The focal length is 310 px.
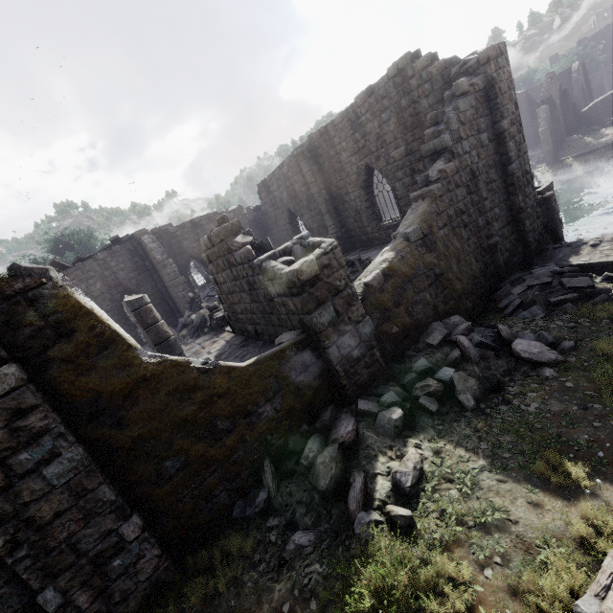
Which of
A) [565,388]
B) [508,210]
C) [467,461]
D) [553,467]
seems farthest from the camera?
[508,210]

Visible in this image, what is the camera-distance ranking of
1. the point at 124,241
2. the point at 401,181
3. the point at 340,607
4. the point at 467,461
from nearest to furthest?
the point at 340,607
the point at 467,461
the point at 401,181
the point at 124,241

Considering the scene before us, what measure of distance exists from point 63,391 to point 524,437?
7291 mm

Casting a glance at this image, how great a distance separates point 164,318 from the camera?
23156mm

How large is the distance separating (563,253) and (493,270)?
2868 millimetres

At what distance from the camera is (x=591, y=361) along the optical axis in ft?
20.4

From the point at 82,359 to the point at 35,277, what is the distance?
1.37m

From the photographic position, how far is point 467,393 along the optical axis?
6.29 meters

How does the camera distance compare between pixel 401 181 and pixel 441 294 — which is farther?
pixel 401 181

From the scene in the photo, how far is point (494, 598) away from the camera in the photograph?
3.39 metres

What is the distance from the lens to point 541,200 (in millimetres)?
12430

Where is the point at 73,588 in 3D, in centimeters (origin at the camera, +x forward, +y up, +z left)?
(434, -400, 331)

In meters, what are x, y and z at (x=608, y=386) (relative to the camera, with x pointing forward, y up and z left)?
(5.57, -1.45, -5.50)

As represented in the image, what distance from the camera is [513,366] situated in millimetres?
6805

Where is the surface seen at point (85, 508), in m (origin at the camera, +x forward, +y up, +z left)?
(4.42, -2.91, 3.18)

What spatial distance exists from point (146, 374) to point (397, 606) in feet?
15.2

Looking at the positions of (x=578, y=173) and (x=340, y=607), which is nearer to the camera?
(x=340, y=607)

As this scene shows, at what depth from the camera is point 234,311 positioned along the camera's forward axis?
1163 centimetres

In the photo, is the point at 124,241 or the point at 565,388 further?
the point at 124,241

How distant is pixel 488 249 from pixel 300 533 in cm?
1019

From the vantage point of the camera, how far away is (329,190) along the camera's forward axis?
18359 millimetres

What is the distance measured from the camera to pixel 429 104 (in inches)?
468

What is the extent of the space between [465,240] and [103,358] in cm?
1000
